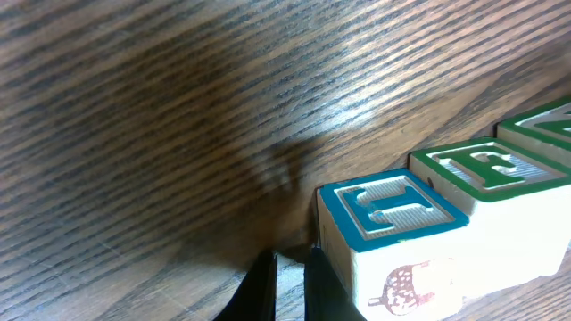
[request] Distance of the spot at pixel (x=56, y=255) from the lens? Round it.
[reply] Depth: 0.08 m.
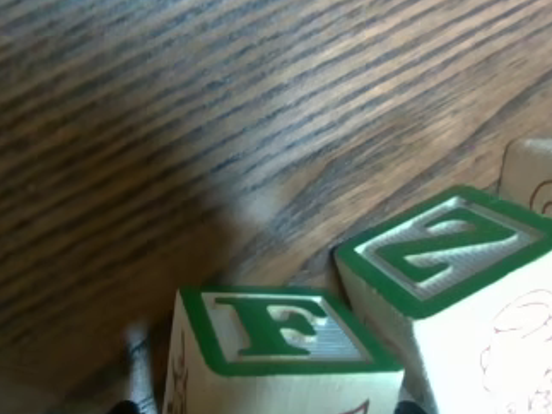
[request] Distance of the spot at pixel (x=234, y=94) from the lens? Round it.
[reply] Depth: 0.09 m.
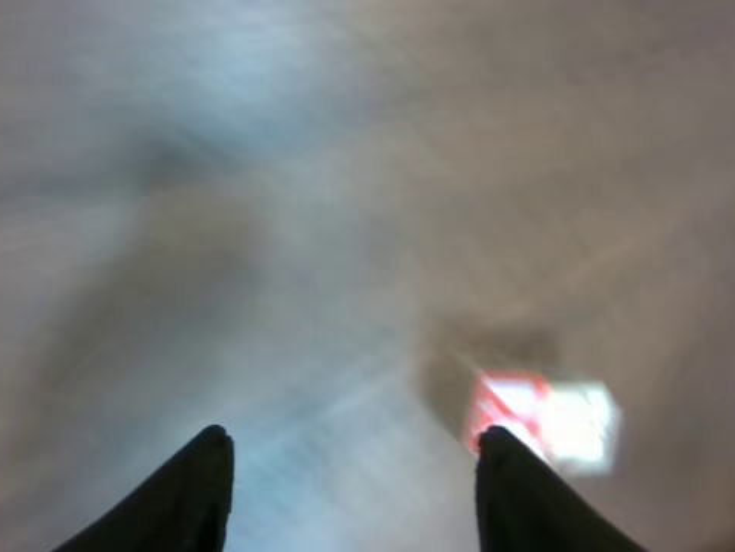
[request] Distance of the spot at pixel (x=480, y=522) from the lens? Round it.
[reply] Depth: 0.08 m.
